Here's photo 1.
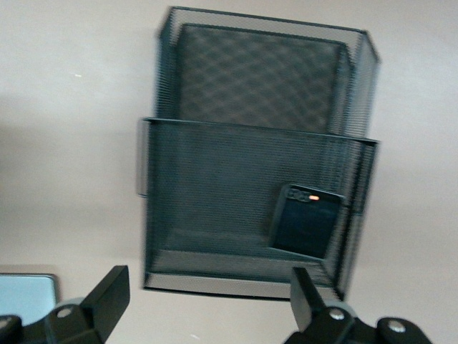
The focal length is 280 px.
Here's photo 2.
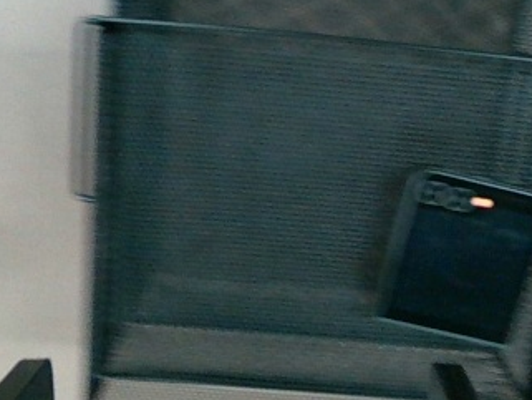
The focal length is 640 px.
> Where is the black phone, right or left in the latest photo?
right
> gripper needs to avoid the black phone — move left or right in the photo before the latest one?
left
